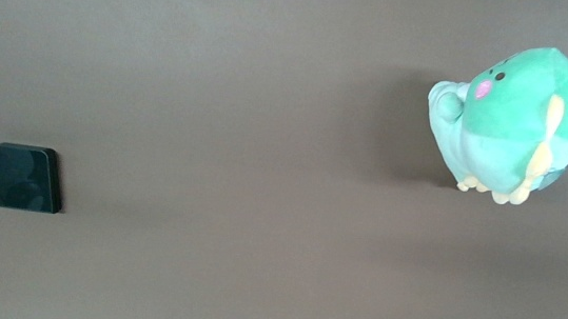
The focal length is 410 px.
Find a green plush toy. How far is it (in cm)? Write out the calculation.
Pixel: (509, 130)
Opposite edges: (493, 67), (539, 189)
Span in pixels = √((539 - 493)² + (189 - 67)²) = 130 px
Actual span ≈ 11.1 cm
Distance = focal length × actual span / span in pixels = 410 × 11.1 / 130 = 35.0 cm
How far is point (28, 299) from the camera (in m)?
0.579
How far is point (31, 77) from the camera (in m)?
0.491
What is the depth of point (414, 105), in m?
0.492
